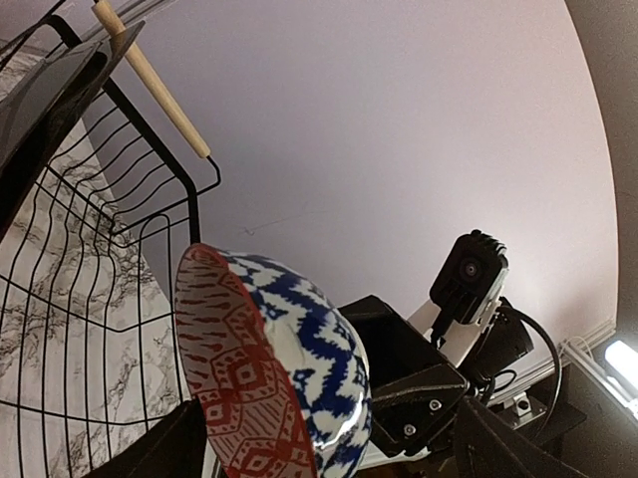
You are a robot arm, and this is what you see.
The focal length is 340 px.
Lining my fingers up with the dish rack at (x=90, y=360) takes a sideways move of 27.5cm to the left.
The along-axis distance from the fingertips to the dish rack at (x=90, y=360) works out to 16.3cm.
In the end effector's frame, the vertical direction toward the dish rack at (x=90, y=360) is down.
